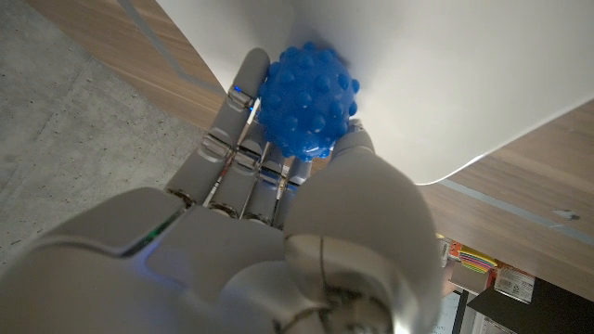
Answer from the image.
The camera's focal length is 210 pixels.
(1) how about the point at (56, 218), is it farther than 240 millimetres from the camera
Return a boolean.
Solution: True
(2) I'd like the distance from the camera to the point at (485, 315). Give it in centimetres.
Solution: 67.6 centimetres
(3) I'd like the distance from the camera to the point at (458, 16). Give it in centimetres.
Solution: 6.8 centimetres
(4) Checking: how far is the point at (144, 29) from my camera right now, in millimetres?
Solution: 202 millimetres
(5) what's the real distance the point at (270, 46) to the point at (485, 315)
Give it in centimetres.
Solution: 99.1 centimetres
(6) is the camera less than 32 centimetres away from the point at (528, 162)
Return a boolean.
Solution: True
